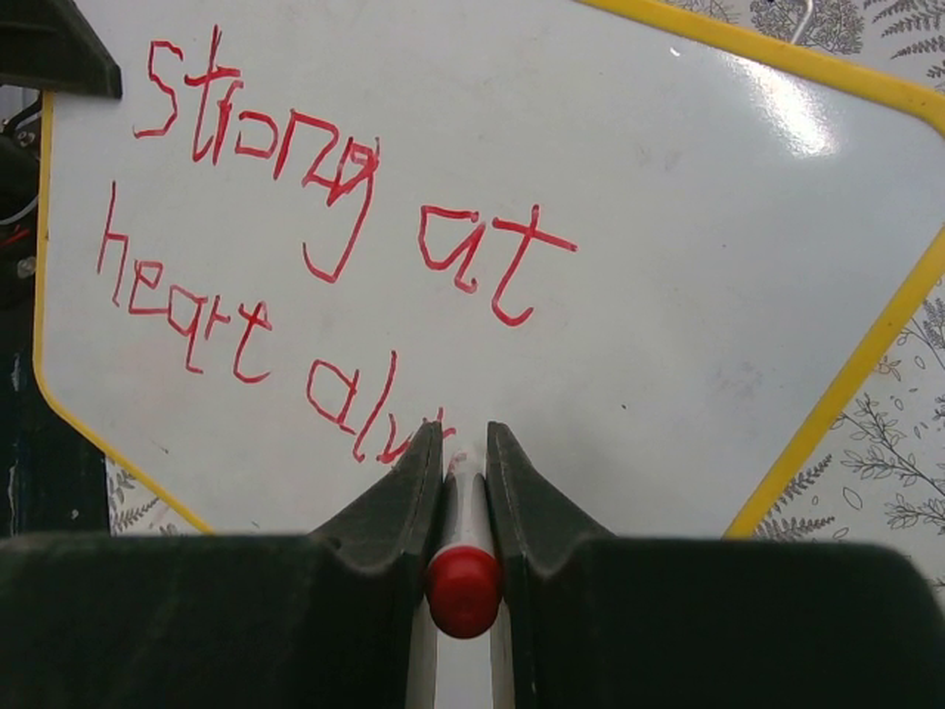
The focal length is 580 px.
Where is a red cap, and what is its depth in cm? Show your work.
Location: (464, 575)
Endpoints: (463, 547), (463, 638)
Apparent span = 638 - 547 = 91 px
Physical span ≈ 1.2 cm
Depth = focal length * physical span / apparent span = 580 * 1.2 / 91 = 7.6 cm
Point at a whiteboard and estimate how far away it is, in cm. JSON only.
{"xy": [464, 213], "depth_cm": 18.9}
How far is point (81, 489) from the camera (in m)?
0.368
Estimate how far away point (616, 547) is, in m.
0.035
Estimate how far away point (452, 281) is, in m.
0.196
